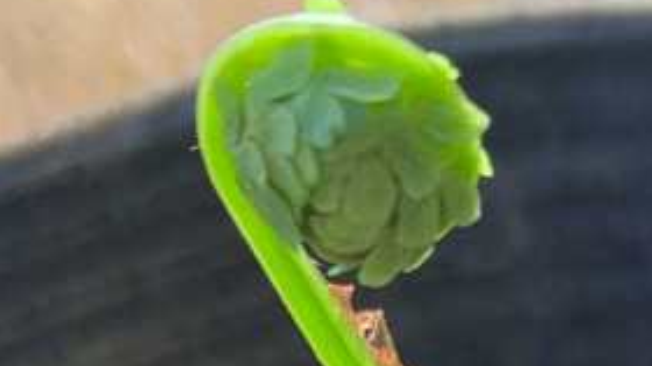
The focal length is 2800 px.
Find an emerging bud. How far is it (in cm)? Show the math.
Position in the image: (359, 148)
Edge pixels: (273, 57), (443, 236)
Span in pixels = sqrt((443 - 273)^2 + (236 - 57)^2) = 247 px
True span ≈ 2.1 cm
Depth = focal length * true span / span in pixels = 2800 * 2.1 / 247 = 23.8 cm
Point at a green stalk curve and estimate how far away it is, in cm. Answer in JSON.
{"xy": [371, 217], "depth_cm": 24.1}
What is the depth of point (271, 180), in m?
0.241
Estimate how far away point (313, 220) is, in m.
0.242
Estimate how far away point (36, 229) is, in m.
0.305
